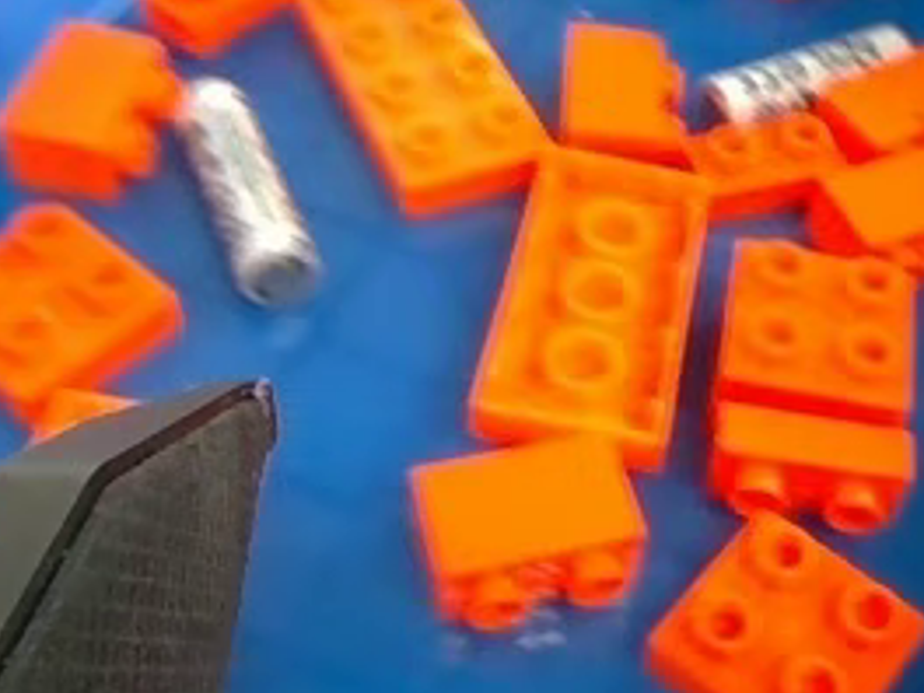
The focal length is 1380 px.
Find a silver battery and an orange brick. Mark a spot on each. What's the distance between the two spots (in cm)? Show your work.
Silver battery: pixel (229, 159), depth ≈ 23.9 cm
Orange brick: pixel (449, 124), depth ≈ 25.3 cm
Offset in the image plane ≈ 3.7 cm
Depth offset = 25.3 - 23.9 = 1.4 cm
Distance = √(offset in the image plane² + depth offset²) = √(3.7² + 1.4²) = 4.0 cm
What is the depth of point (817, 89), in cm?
26.9
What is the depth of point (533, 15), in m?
0.292
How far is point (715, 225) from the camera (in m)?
0.255
